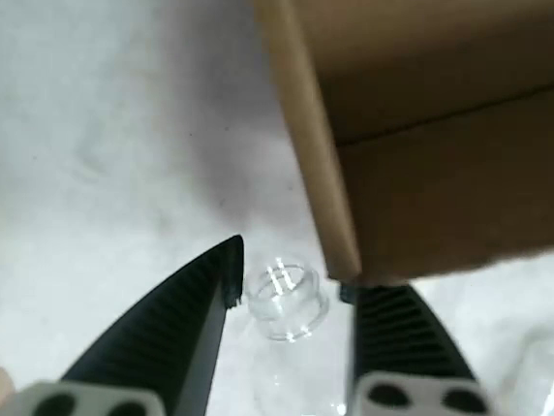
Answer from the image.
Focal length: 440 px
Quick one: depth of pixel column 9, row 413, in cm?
about 7.1 cm

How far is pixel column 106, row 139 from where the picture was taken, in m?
about 0.120 m

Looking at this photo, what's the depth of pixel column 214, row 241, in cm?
about 13.5 cm

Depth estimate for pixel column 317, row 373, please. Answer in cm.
about 16.3 cm

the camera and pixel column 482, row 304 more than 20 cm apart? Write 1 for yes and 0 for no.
0

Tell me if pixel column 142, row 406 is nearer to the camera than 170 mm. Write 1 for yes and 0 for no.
1

